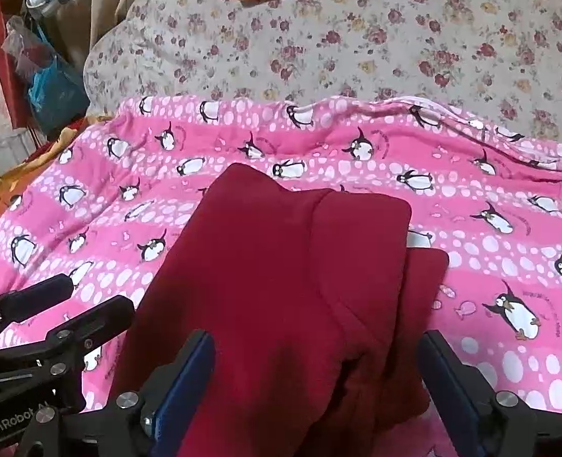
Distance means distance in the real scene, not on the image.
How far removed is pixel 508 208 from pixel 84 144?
2.405 ft

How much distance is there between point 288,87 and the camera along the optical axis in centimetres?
50.6

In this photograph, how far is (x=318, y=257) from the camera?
205mm

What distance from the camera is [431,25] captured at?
0.39 metres

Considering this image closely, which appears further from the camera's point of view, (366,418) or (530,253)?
(530,253)

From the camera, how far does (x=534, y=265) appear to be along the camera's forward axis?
0.766 feet

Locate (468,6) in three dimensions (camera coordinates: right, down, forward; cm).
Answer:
(29.0, -37.4, 35.2)

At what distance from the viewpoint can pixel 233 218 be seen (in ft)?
0.83

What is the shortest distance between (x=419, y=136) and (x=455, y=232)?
0.19m

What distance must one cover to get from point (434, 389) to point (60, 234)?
21.51 inches

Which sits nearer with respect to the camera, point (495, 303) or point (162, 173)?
point (495, 303)

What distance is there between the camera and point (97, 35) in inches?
28.98

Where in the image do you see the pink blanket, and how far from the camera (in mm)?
(538, 258), 239 mm

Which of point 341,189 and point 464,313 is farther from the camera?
point 341,189

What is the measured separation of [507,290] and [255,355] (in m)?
0.22

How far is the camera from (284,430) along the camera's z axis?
129 millimetres

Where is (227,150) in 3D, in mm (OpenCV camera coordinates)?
(-98, -142, 559)

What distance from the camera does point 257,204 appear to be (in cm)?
26.7
